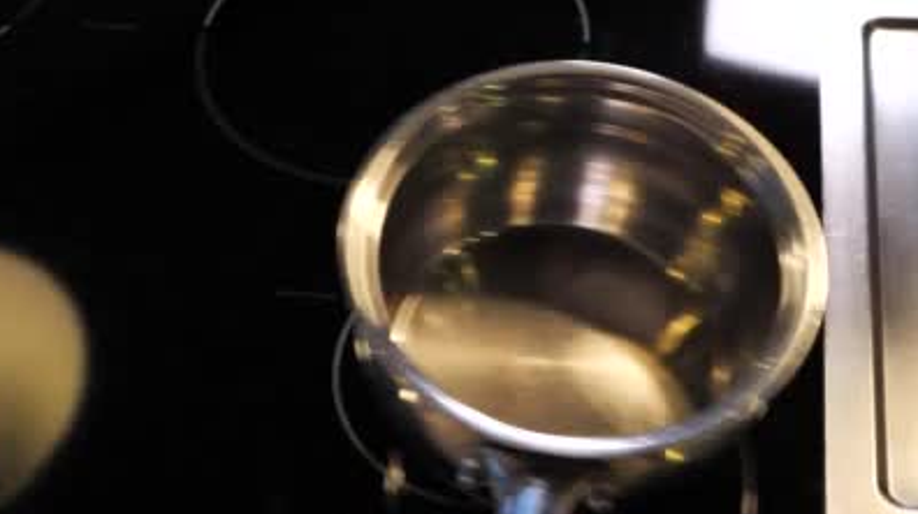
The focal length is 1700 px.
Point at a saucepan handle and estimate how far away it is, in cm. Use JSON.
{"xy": [527, 512], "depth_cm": 63.8}
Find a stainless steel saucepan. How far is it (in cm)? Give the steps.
Position in the image: (578, 283)
Opposite edges: (351, 292), (824, 269)
Size in pixels = sqrt((824 - 351)^2 + (292 - 269)^2) = 474 px
True size ≈ 21.3 cm
Depth = focal length * true size / size in pixels = 1700 * 21.3 / 474 = 76.4 cm
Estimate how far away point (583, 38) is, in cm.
88.1
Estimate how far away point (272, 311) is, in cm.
79.0
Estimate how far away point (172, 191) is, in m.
0.84
